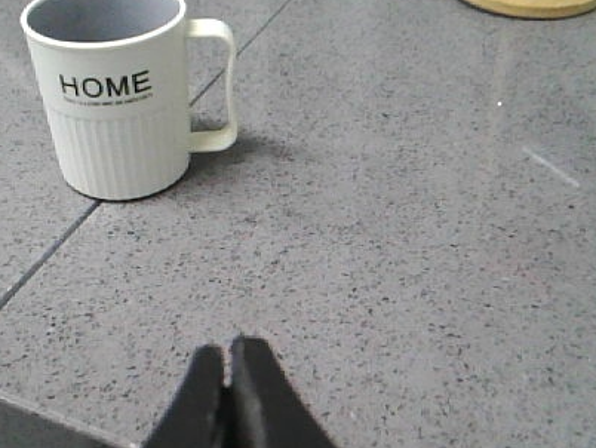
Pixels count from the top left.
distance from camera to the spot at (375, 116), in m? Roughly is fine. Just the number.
0.47
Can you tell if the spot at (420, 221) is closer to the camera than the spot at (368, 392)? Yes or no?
no
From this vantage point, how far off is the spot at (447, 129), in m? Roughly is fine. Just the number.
0.46
